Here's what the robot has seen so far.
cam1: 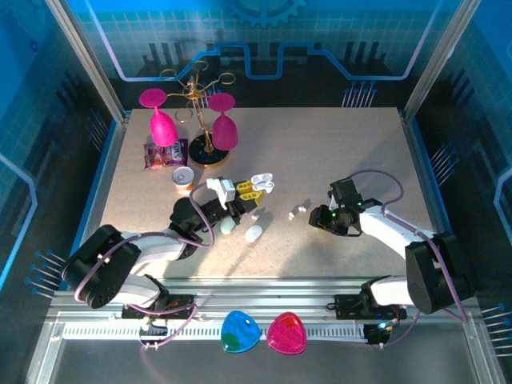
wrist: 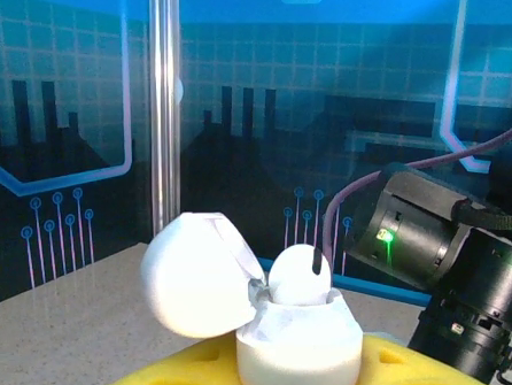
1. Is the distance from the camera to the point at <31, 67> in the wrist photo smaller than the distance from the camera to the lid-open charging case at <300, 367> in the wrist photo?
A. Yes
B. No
B
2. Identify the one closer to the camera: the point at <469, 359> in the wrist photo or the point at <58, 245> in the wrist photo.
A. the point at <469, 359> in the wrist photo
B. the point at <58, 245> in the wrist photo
A
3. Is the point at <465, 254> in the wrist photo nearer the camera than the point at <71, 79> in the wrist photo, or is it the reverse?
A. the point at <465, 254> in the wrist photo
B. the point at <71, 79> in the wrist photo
A
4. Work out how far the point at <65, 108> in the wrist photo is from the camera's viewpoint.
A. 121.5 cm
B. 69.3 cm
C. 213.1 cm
B
